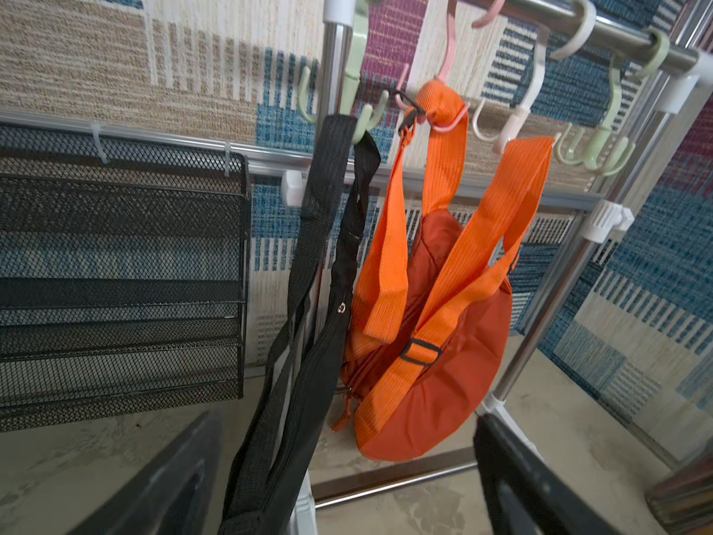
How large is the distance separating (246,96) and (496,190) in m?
0.322

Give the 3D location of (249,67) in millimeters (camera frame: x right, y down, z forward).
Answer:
(-133, -232, 363)

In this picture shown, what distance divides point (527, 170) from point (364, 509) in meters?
0.450

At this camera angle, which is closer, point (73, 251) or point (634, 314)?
point (73, 251)

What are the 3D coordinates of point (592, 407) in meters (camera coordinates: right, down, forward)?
(0.530, 0.294, 0.688)

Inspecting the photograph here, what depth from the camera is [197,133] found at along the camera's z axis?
383 millimetres

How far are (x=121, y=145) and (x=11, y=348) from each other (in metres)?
0.334

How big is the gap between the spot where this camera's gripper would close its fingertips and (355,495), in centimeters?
42.0

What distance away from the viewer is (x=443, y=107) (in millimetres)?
248

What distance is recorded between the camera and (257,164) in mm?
387

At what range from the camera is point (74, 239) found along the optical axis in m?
0.380

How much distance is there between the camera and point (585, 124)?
2.014 feet

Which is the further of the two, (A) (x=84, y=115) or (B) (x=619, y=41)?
(A) (x=84, y=115)

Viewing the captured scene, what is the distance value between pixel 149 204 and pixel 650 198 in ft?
3.059

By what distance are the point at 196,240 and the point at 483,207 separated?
1.256ft

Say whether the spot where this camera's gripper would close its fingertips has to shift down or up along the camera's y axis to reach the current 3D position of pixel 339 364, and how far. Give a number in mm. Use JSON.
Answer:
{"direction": "down", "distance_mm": 52}

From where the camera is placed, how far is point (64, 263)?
15.58 inches

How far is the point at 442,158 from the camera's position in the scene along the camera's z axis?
30.3cm

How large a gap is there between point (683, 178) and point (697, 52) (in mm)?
414

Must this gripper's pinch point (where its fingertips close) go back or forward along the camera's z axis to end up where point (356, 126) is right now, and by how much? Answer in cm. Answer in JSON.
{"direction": "forward", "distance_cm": 13.6}

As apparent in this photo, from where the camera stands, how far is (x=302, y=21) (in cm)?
35.8

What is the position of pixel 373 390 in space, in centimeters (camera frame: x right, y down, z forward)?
(2.1, 14.5, 38.1)

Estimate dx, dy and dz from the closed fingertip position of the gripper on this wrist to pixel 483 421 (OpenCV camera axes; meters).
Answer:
(0.042, -0.002, 0.001)

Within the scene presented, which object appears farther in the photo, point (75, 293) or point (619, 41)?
point (75, 293)

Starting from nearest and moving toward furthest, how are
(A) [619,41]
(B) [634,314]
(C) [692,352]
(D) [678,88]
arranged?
(A) [619,41]
(D) [678,88]
(C) [692,352]
(B) [634,314]

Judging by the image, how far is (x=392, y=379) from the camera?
1.172 ft

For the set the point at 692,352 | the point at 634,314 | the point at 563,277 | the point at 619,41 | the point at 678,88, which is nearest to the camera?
the point at 619,41
